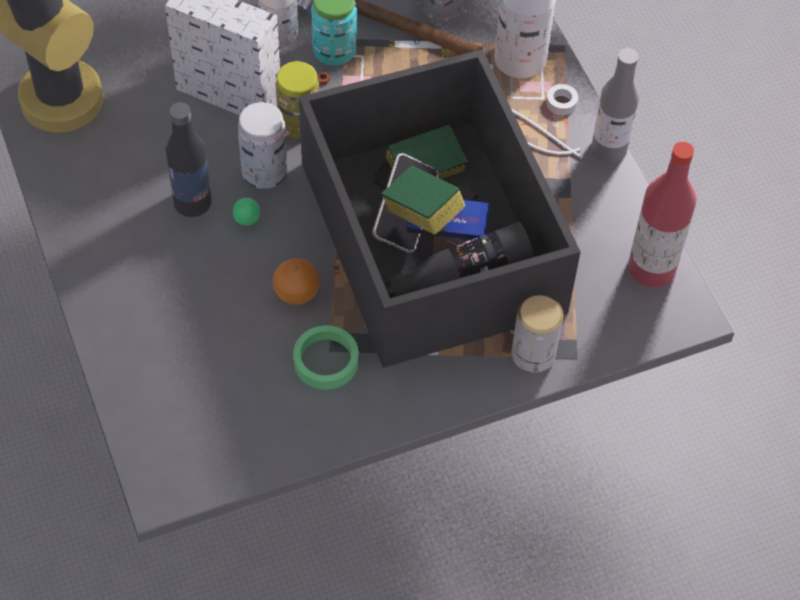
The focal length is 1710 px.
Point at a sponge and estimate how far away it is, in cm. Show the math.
Position in the image: (423, 199)
Edge pixels: (411, 222), (434, 177)
Apparent size = sqrt((434 - 411)**2 + (222 - 177)**2) = 51 px
Real size ~ 7.7 cm
Distance = focal length * real size / apparent size = 1710 * 7.7 / 51 = 258.2 cm
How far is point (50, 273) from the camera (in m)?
2.636
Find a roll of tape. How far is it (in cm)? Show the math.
Position in the image: (326, 335)
Edge pixels: (294, 358), (357, 358)
Apparent size = 357 - 294 = 63 px
Real size ~ 9.3 cm
Distance = focal length * real size / apparent size = 1710 * 9.3 / 63 = 252.4 cm
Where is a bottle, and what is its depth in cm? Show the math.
Position in the image: (467, 260)
Edge pixels: (385, 287), (528, 239)
Apparent size = sqrt((528 - 385)**2 + (287 - 239)**2) = 151 px
Real size ~ 22.4 cm
Distance = focal length * real size / apparent size = 1710 * 22.4 / 151 = 253.7 cm
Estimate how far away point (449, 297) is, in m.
2.453
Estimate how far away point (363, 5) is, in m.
2.906
